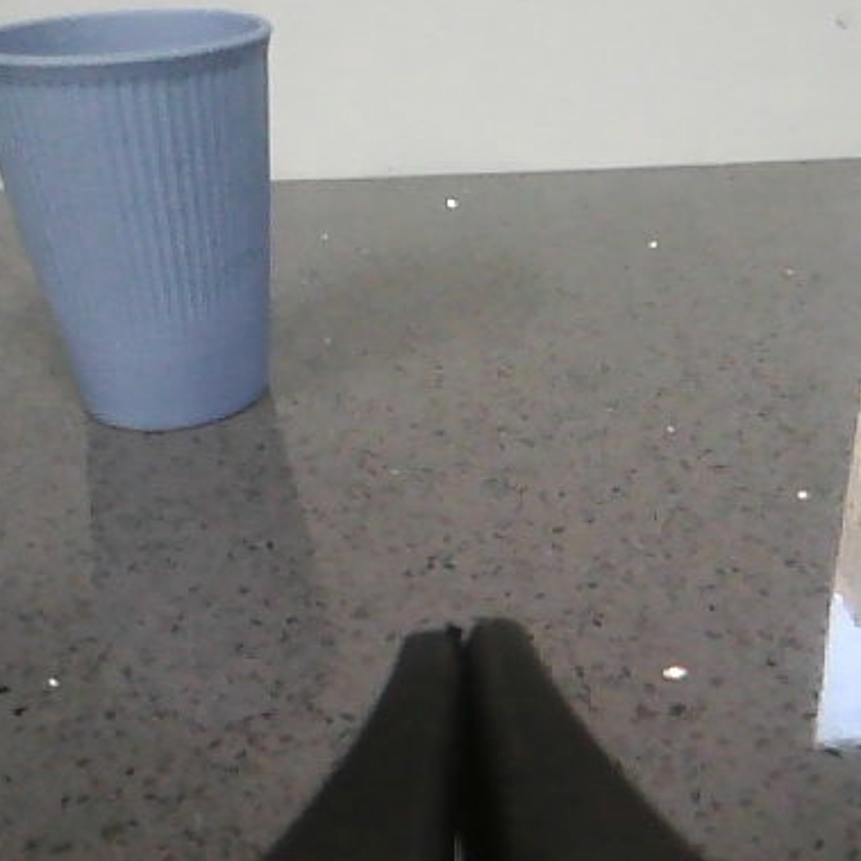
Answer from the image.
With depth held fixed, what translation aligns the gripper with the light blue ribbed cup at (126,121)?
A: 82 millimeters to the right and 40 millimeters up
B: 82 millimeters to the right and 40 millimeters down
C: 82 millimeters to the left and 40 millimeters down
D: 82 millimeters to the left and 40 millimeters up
D
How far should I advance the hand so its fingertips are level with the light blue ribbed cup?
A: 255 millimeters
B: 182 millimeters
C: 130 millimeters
B
